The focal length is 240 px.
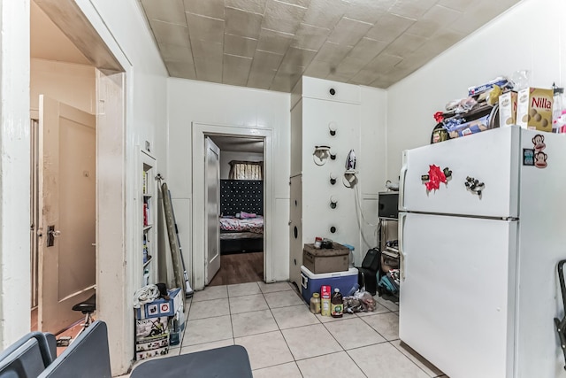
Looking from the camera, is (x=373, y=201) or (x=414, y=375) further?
(x=373, y=201)

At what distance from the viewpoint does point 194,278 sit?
318 centimetres

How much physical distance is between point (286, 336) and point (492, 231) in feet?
5.78

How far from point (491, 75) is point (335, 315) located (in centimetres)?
267

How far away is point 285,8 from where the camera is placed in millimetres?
1964

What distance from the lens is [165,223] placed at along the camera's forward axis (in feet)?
8.82

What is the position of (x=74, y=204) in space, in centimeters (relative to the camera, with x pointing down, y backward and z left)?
(15, -231, 201)

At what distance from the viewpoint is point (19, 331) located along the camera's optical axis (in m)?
0.81

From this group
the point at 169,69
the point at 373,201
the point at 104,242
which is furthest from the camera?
the point at 373,201

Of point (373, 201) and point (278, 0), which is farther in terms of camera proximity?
point (373, 201)

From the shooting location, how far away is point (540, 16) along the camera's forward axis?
70.1 inches

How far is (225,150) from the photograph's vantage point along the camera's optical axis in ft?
23.7

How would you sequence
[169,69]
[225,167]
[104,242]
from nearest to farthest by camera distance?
1. [104,242]
2. [169,69]
3. [225,167]

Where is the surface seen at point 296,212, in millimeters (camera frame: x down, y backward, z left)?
(326, -3281, -187)

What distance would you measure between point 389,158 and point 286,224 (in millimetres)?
1774

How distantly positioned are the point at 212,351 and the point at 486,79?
117 inches

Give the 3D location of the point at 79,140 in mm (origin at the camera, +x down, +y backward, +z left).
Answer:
(-473, -2334, 1982)

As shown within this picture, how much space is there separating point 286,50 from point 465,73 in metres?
1.79

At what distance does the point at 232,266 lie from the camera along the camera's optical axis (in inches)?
168

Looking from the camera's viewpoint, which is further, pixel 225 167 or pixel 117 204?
pixel 225 167

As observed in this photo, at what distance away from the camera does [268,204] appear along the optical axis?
11.4 ft

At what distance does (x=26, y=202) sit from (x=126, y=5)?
1.61m

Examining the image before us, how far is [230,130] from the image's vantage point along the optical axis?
10.9 feet
